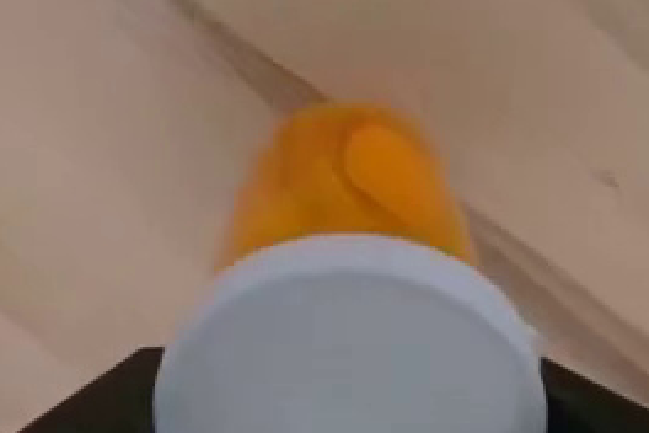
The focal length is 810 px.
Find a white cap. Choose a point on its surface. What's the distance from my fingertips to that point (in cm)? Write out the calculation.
Where the fingertips would meet: pixel (343, 378), depth ≈ 10.9 cm
White cap: pixel (352, 397), depth ≈ 8.7 cm
Ahead = object depth − fingertip depth = 8.7 − 10.9 = -2.2 cm
Right of the fingertips ≈ -0.1 cm
Down from the fingertips ≈ -0.2 cm
Straight-line distance = √(ahead² + right² + down²) = √((-2.2)² + (-0.1)² + (-0.2)²) = 2.2 cm
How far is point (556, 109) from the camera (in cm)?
16.2
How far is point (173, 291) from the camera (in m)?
0.19
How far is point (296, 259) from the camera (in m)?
0.08
